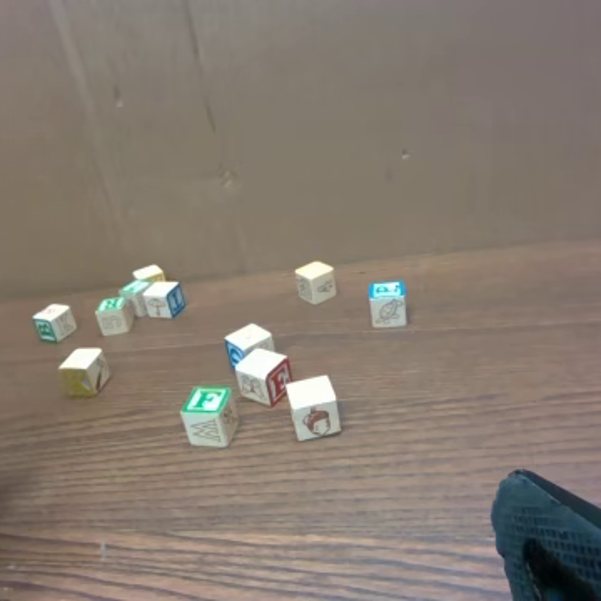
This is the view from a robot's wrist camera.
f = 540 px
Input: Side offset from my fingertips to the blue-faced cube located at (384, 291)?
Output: 5.0 inches right
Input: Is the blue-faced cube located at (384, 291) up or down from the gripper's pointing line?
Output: down
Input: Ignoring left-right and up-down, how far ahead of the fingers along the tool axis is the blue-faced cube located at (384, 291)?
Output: 14.5 inches
